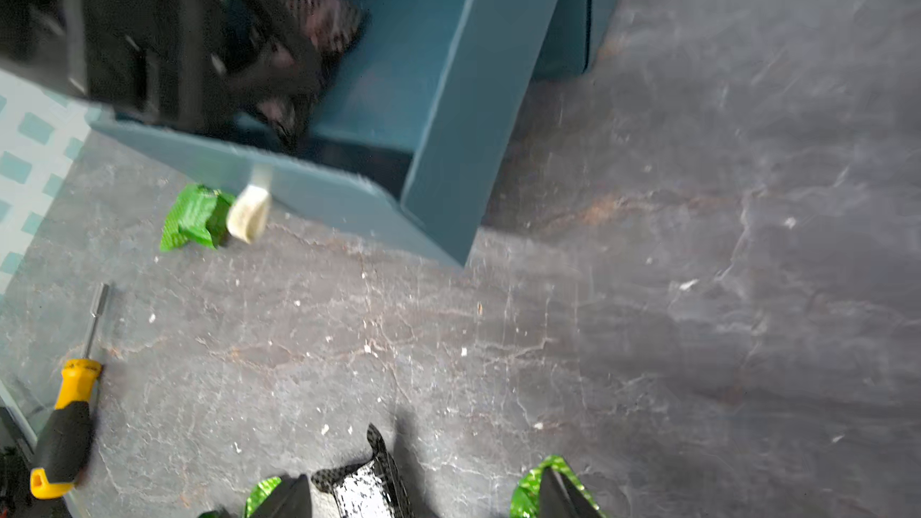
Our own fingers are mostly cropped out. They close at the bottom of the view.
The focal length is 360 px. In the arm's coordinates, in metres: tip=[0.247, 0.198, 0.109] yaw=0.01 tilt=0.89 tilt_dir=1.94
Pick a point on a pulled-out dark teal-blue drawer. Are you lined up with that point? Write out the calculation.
Pulled-out dark teal-blue drawer: at (474, 30)
Going straight down, the gripper lands at: (498, 478)
Offset right in the image ≈ 0.026 m (as if seen from straight overhead; perspective puts the point's pixel left of the landing spot)
Offset up in the image ≈ 0.121 m
Image right, in the arm's axes = (cos(yaw), sin(yaw)) = (cos(0.01), sin(0.01)) = (1.000, 0.010)
Image up, in the arm's axes = (-sin(yaw), cos(yaw)) = (-0.010, 1.000)
Move = offset right × image right + offset up × image up = 0.026 × (1.000, 0.010) + 0.121 × (-0.010, 1.000) = (0.025, 0.121) m
New position = tip + move = (0.247, 0.198) + (0.025, 0.121) = (0.272, 0.319) m
Distance to move = √(0.025² + 0.121²) = 0.124 m
Lined up (within 0.02 m)? 0.124 ≥ 0.02, so no
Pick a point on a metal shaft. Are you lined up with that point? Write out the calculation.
Metal shaft: at (102, 287)
Going straight down, the gripper lands at: (498, 478)
Offset right in the image ≈ -0.395 m
Offset up in the image ≈ 0.152 m
Image right, in the arm's axes = (cos(yaw), sin(yaw)) = (cos(0.01), sin(0.01)) = (1.000, 0.010)
Image up, in the arm's axes = (-sin(yaw), cos(yaw)) = (-0.010, 1.000)
Move = offset right × image right + offset up × image up = -0.395 × (1.000, 0.010) + 0.152 × (-0.010, 1.000) = (-0.397, 0.148) m
New position = tip + move = (0.247, 0.198) + (-0.397, 0.148) = (-0.150, 0.346) m
Distance to move = √((-0.397)² + 0.148²) = 0.424 m
Lined up (within 0.02 m)? 0.424 ≥ 0.02, so no
